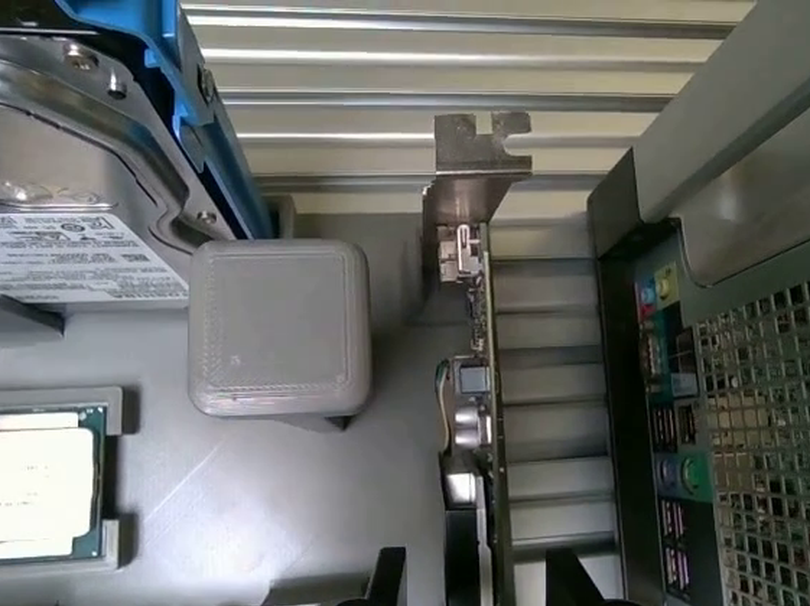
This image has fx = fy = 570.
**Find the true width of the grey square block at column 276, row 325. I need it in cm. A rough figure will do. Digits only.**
3

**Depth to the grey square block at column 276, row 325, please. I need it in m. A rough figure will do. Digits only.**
0.09

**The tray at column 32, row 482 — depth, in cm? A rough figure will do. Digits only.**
19

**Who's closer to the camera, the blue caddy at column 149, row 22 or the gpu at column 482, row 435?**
blue caddy

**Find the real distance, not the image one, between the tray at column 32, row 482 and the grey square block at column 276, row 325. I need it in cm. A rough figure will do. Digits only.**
16

